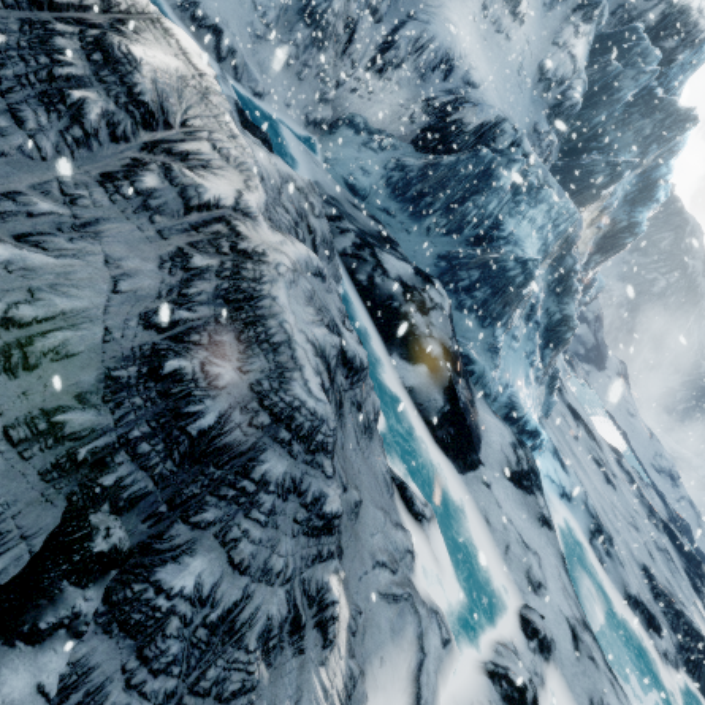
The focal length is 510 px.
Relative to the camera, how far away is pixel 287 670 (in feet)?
13.2

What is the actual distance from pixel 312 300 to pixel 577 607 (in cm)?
958

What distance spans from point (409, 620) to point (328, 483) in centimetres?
287

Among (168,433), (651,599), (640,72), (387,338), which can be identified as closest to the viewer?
(168,433)

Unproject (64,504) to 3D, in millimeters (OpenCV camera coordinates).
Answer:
(-1946, 1030, 3363)

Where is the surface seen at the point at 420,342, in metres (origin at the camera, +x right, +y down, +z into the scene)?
(1.50, -0.20, 11.26)

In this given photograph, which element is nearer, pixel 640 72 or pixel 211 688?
pixel 211 688

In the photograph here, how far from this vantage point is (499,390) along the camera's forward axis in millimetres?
15188

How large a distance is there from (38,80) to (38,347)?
2.92m

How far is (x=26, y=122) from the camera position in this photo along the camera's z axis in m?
4.58

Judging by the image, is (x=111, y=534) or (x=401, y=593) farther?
(x=401, y=593)

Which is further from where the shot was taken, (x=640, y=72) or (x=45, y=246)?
(x=640, y=72)

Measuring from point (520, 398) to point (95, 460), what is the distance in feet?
46.7

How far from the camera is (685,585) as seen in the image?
26307mm

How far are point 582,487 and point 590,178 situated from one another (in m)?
18.8

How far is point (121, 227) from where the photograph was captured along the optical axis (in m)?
4.69

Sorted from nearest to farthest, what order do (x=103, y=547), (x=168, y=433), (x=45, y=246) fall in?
(x=103, y=547) → (x=168, y=433) → (x=45, y=246)

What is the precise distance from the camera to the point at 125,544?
341cm

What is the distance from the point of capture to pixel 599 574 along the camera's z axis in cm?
1539

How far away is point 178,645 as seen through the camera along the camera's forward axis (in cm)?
333

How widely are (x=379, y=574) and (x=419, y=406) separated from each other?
15.7ft

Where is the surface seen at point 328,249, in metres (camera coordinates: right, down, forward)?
(-0.48, -2.02, 10.06)

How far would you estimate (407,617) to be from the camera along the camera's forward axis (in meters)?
6.25
